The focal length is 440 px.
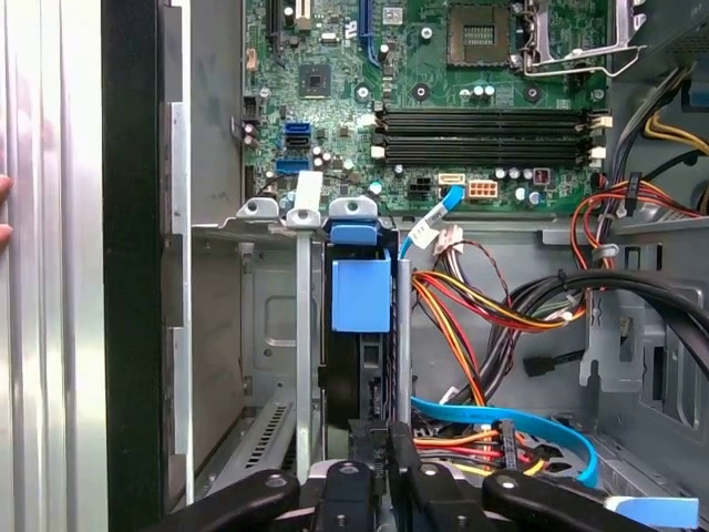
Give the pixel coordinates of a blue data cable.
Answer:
[499, 416]

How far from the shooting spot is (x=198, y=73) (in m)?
0.226

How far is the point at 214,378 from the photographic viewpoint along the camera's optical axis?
24.2 centimetres

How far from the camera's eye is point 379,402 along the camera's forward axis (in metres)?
0.166

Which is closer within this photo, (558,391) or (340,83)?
(340,83)

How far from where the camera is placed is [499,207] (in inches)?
11.71

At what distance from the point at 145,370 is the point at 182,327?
18 mm

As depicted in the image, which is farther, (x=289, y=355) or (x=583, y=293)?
(x=289, y=355)

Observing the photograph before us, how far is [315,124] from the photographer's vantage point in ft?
0.971

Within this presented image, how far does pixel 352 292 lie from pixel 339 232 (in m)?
0.022

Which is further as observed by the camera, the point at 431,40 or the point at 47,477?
the point at 47,477

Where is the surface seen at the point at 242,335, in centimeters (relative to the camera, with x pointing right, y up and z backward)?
(-8.1, -4.5, -31.5)

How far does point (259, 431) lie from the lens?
25.6 centimetres

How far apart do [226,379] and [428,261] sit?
0.153m

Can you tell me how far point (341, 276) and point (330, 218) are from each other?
21 millimetres

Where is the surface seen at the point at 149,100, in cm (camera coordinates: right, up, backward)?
(-6.7, 5.6, -14.2)

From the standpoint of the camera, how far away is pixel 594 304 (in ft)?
0.838

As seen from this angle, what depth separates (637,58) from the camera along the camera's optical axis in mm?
274
